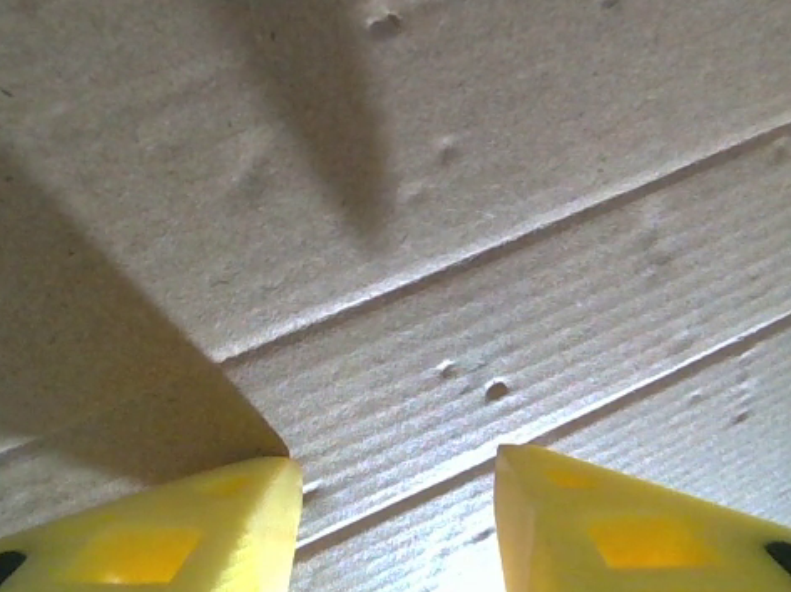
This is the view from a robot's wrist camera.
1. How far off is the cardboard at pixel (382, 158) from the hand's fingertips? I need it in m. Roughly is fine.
Around 0.05 metres to the cardboard at pixel (382, 158).
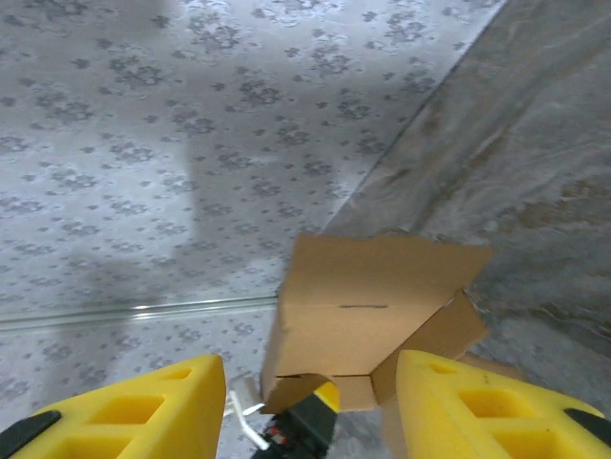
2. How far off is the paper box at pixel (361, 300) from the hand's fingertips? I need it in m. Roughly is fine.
Around 0.20 metres to the paper box at pixel (361, 300).
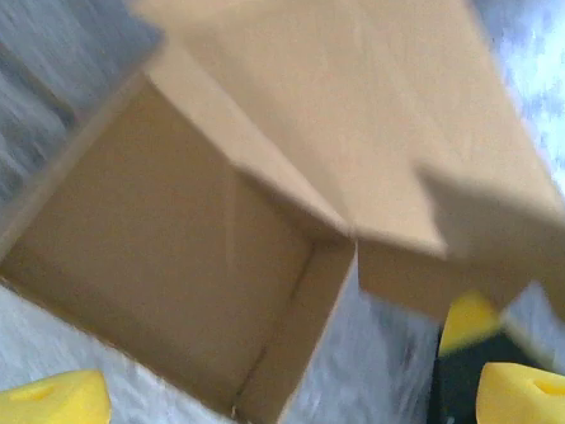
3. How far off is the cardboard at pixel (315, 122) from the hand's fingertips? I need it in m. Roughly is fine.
Around 0.17 metres to the cardboard at pixel (315, 122).
